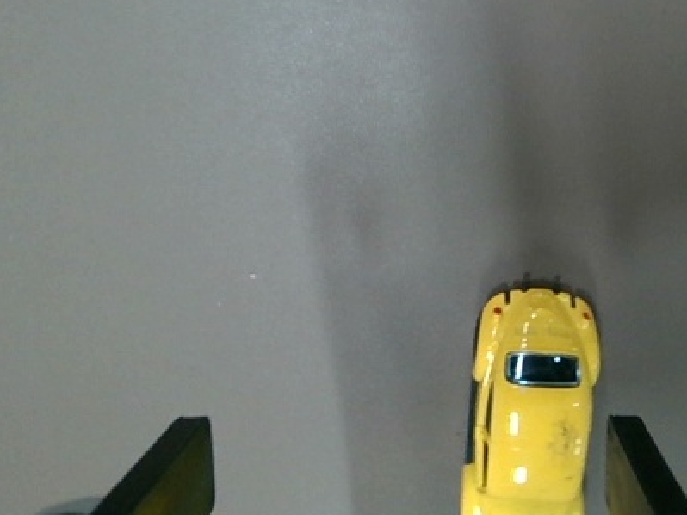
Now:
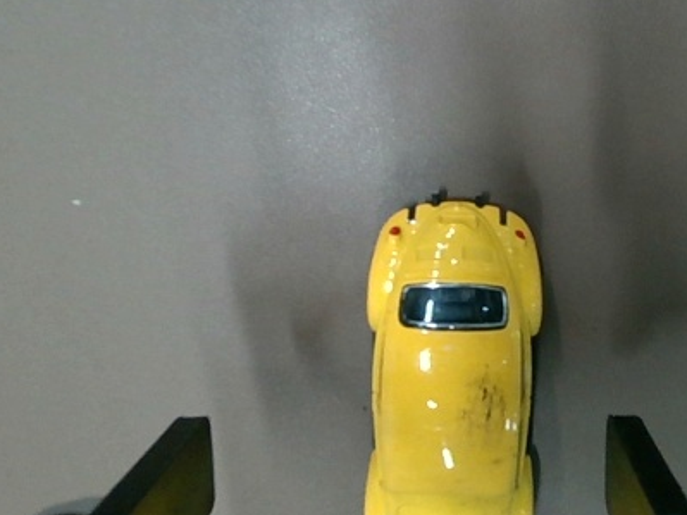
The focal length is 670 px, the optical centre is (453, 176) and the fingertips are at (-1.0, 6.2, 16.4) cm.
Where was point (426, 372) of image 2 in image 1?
[521, 415]
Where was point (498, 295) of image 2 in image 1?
[572, 362]
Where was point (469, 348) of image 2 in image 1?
[553, 399]
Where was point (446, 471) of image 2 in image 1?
[533, 484]
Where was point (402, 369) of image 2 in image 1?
[503, 412]
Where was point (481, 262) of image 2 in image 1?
[559, 337]
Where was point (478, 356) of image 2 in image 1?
[559, 405]
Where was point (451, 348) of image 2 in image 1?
[540, 399]
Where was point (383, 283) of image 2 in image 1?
[488, 347]
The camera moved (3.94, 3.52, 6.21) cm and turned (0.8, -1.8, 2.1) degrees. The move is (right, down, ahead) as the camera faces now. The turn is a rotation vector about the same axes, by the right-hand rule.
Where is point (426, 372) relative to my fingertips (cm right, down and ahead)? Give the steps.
In image 1: (521, 415)
Lens distortion: small
With the camera's turn undone = (521, 415) rotated by (-0.8, 1.8, -2.1) degrees = (552, 423)
Parallax in x = 552 - 426 = 126 px
Pixels from centre = 552 - 453 = 99 px
Depth = (focal length * move right - pixels from centre * move ahead) / parallax = (670 * 3.94 - 99 * 6.21) / 126 = (2639.8 - 614.79) / 126 = 2025.01 / 126 = 16.1 cm
Right of the camera = (x - centre x) * depth / focal length = (426 - 453) * 16.1 / 670 = -0.6 cm
Down from the camera = (y - centre y) * depth / focal length = (372 - 176) * 16.1 / 670 = 4.7 cm
Offset = (right, down, depth) - fingertips = (-0.6, 4.7, 16.1) - (-1.0, 6.2, 16.4) = (0.4, -1.5, -0.3) cm
Is that point where the fingertips would close? maybe
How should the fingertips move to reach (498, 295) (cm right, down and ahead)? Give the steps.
In image 1: (572, 362)
Lens distortion: small
With the camera's turn undone = (572, 362) rotated by (-0.8, 1.8, -2.1) degrees = (601, 368)
Parallax in x = 601 - 498 = 103 px
Pixels from centre = 601 - 453 = 148 px
Depth = (focal length * move right - pixels from centre * move ahead) / parallax = (670 * 3.94 - 148 * 6.21) / 103 = (2639.8 - 919.08) / 103 = 1720.72 / 103 = 16.7 cm
Right of the camera = (x - centre x) * depth / focal length = (498 - 453) * 16.7 / 670 = 1.1 cm
Down from the camera = (y - centre y) * depth / focal length = (295 - 176) * 16.7 / 670 = 3.0 cm
Offset = (right, down, depth) - fingertips = (1.1, 3.0, 16.7) - (-1.0, 6.2, 16.4) = (2.1, -3.2, 0.3) cm
Is that point where the fingertips would close? no
